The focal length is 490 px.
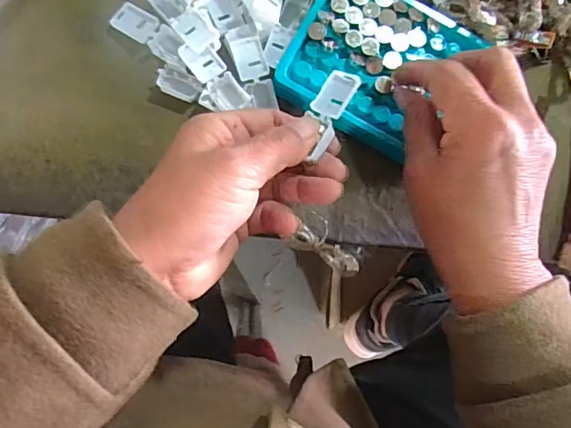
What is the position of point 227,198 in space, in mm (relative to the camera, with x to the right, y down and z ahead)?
(-26, -7, 222)

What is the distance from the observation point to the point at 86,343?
0.210 meters

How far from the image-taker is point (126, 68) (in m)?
0.316

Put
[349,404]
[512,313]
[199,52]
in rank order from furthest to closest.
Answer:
[349,404], [199,52], [512,313]

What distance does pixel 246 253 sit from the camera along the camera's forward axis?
3.304 ft

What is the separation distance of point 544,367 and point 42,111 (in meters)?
0.314

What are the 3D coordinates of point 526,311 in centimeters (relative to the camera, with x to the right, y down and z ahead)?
(11.6, 4.7, 23.5)

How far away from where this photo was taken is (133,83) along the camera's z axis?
316 mm

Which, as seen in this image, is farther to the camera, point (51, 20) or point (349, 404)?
point (349, 404)

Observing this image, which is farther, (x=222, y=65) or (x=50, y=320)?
(x=222, y=65)

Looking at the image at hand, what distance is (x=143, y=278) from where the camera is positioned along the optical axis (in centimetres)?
21.2

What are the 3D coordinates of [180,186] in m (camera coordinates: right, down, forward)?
(-0.048, -0.013, 0.222)

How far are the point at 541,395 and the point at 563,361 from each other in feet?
0.065

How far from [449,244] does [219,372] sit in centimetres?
22.0

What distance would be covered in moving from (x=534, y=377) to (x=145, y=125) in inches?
10.33

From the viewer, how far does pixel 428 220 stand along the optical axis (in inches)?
10.18

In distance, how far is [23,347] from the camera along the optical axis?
202 mm

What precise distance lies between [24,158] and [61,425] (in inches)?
6.42

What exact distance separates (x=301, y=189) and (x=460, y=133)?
3.36 inches

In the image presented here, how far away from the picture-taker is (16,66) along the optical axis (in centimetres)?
30.2

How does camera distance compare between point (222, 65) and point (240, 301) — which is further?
point (240, 301)

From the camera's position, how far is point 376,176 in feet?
1.073

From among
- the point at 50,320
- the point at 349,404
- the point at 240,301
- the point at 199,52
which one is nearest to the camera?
the point at 50,320
